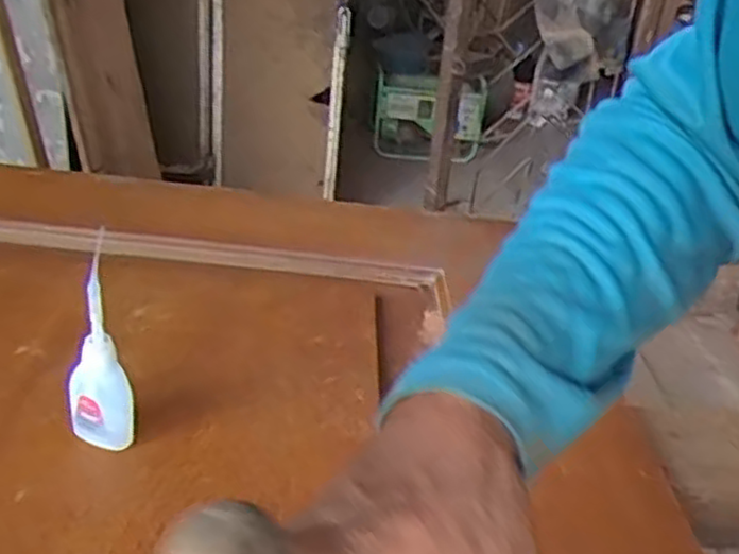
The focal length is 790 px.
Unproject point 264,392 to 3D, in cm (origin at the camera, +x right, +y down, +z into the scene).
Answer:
(-6.4, 7.1, 48.5)

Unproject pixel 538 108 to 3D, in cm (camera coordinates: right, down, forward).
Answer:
(45.5, -45.2, 211.4)

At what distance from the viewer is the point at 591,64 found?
6.566 feet

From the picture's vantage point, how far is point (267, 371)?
19.73 inches

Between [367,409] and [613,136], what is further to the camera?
[367,409]

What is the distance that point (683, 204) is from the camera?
0.346 metres

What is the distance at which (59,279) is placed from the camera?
579 mm

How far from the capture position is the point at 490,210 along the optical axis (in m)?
2.113

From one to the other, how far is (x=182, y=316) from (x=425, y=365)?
313mm

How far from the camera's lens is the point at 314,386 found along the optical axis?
19.50 inches

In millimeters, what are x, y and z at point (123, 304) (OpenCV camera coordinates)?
(-174, 19, 555)

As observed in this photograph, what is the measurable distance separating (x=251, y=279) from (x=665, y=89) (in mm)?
357

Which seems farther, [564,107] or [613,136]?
[564,107]

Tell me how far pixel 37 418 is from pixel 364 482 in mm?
283

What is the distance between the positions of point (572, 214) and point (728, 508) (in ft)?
0.966

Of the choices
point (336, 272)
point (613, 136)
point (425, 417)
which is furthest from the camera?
point (336, 272)

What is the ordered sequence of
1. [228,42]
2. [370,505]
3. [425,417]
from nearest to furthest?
[370,505] → [425,417] → [228,42]

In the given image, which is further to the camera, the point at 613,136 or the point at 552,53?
the point at 552,53

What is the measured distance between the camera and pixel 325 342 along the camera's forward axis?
1.776 feet

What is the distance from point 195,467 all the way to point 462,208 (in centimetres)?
165.9

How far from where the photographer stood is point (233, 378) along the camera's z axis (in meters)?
0.492

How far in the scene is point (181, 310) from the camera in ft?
1.821

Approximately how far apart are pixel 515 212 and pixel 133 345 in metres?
1.851
